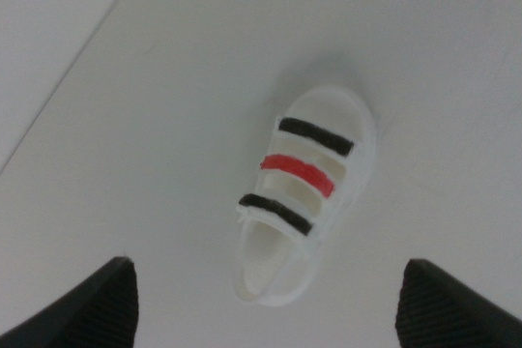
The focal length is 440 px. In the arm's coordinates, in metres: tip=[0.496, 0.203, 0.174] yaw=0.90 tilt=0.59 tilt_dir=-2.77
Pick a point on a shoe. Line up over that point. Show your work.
Shoe: at (303, 194)
Going straight down, the gripper lands at: (384, 216)
Gap right in the picture ≈ -0.033 m
Gap up in the picture ≈ 0.013 m
Picture right, in the arm's axes = (cos(yaw), sin(yaw)) = (cos(0.90), sin(0.90)) = (0.622, 0.783)
Picture up, in the arm's axes = (-sin(yaw), cos(yaw)) = (-0.783, 0.622)
Move = gap right · picture right + gap up · picture up = -0.033 · (0.622, 0.783) + 0.013 · (-0.783, 0.622) = (-0.031, -0.018) m
New position = tip + move = (0.496, 0.203) + (-0.031, -0.018) = (0.465, 0.185) m
Length of the move = √((-0.031)² + (-0.018)²) = 0.036 m
Lined up to begin with (within 0.02 m)? 0.036 ≥ 0.02, so no
